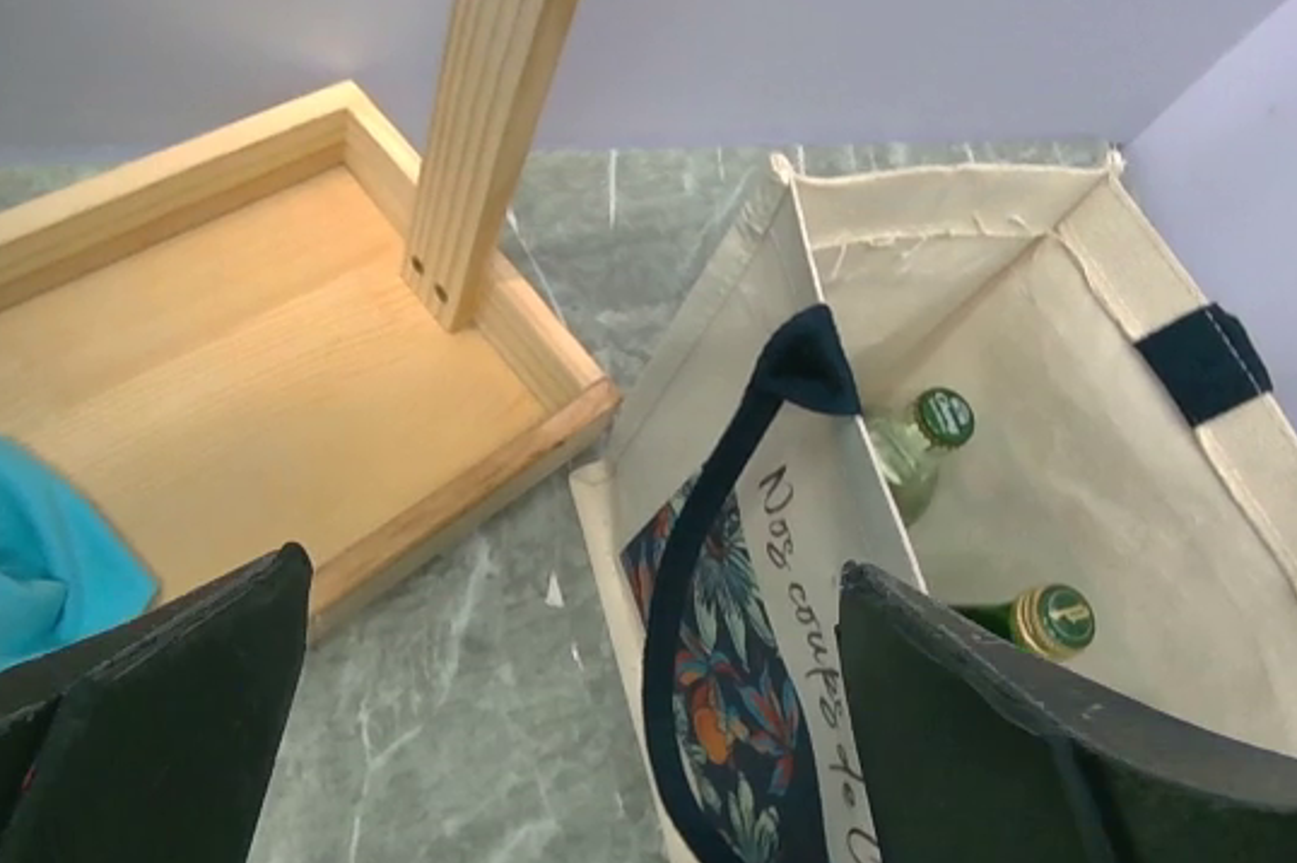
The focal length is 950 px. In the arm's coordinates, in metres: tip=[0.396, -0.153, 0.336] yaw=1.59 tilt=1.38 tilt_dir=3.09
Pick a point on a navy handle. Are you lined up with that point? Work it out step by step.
Navy handle: pixel (661, 615)
Where the gripper would land if lowered vertically: (369, 821)
Gap right in the image ≈ 0.080 m
Gap up in the image ≈ 0.055 m
Image right, in the arm's axes = (cos(yaw), sin(yaw)) = (cos(1.59), sin(1.59)) = (-0.019, 1.000)
Image up, in the arm's axes = (-sin(yaw), cos(yaw)) = (-1.000, -0.019)
Move = gap right × image right + gap up × image up = 0.080 × (-0.019, 1.000) + 0.055 × (-1.000, -0.019) = (-0.057, 0.079) m
Target = tip + move = (0.396, -0.153) + (-0.057, 0.079) = (0.339, -0.074) m
Length of the move = √((-0.057)² + 0.079²) = 0.097 m
Lined up (within 0.02 m)? 0.097 ≥ 0.02, so no
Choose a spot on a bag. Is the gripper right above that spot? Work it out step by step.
Bag: pixel (972, 292)
Where the gripper would land if lowered vertically: (369, 821)
Gap right in the image ≈ 0.195 m
Gap up in the image ≈ 0.186 m
Image right, in the arm's axes = (cos(yaw), sin(yaw)) = (cos(1.59), sin(1.59)) = (-0.019, 1.000)
Image up, in the arm's axes = (-sin(yaw), cos(yaw)) = (-1.000, -0.019)
Move = gap right × image right + gap up × image up = 0.195 × (-0.019, 1.000) + 0.186 × (-1.000, -0.019) = (-0.190, 0.191) m
Target = tip + move = (0.396, -0.153) + (-0.190, 0.191) = (0.206, 0.038) m
Length of the move = √((-0.190)² + 0.191²) = 0.269 m
Lined up (within 0.02 m)? 0.269 ≥ 0.02, so no
